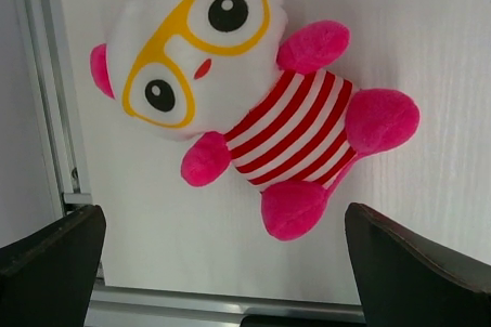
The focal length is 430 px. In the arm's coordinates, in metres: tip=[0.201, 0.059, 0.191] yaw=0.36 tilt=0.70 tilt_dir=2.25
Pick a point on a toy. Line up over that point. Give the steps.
Toy: at (194, 63)
Spot straight below the gripper: (272, 154)
Error right in the picture ≈ -0.040 m
Error up in the picture ≈ 0.053 m
Picture right, in the arm's axes = (cos(yaw), sin(yaw)) = (cos(0.36), sin(0.36)) = (0.936, 0.352)
Picture up, in the arm's axes = (-sin(yaw), cos(yaw)) = (-0.352, 0.936)
Move = error right · picture right + error up · picture up = -0.040 · (0.936, 0.352) + 0.053 · (-0.352, 0.936) = (-0.056, 0.036) m
Goal = tip + move = (0.201, 0.059) + (-0.056, 0.036) = (0.145, 0.095) m
Length of the move = √((-0.056)² + 0.036²) = 0.067 m
Lined up to begin with (within 0.02 m)? 0.067 ≥ 0.02, so no
